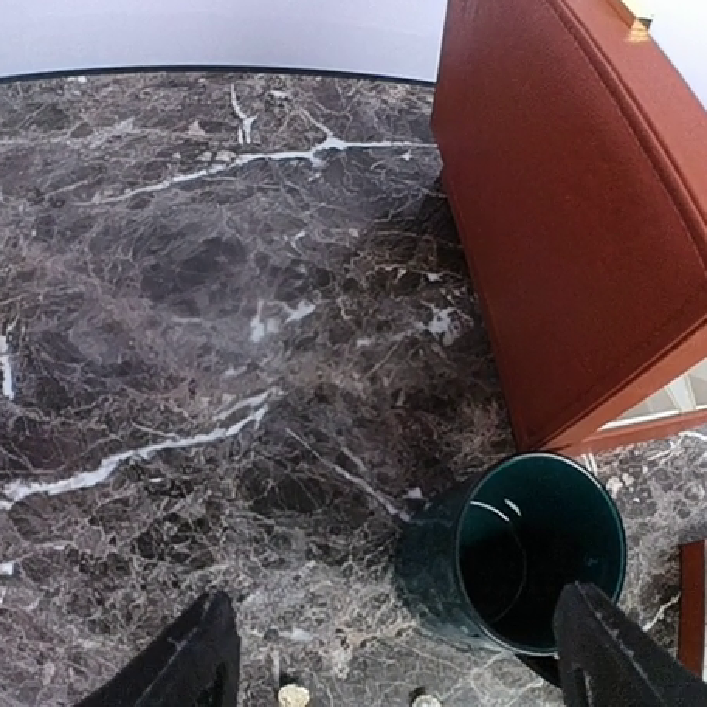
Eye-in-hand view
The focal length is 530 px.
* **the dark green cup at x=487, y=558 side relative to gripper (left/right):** right
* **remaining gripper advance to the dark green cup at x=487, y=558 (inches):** 5.4
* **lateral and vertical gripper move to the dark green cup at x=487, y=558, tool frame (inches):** 2.1 right; 5.3 down
